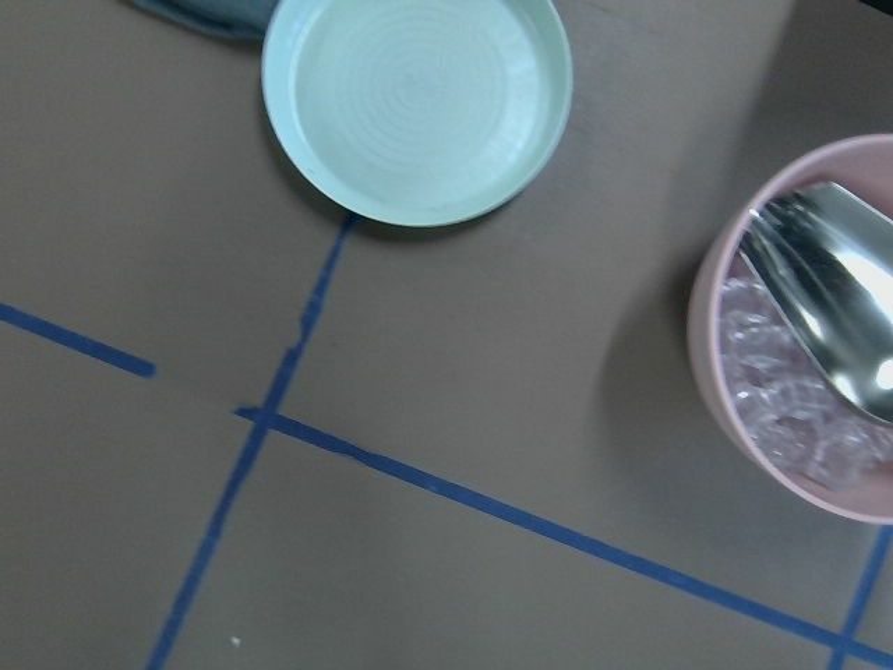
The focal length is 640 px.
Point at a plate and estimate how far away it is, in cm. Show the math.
Location: (420, 110)
Edge pixels: (268, 113), (568, 113)
Size in the image = 568 - 268 = 300 px
Physical size ≈ 18.2 cm
Depth = focal length × physical size / size in the image = 640 × 18.2 / 300 = 38.8 cm
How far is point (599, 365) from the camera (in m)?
0.41
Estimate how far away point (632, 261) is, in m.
0.41
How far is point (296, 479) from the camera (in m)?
0.39
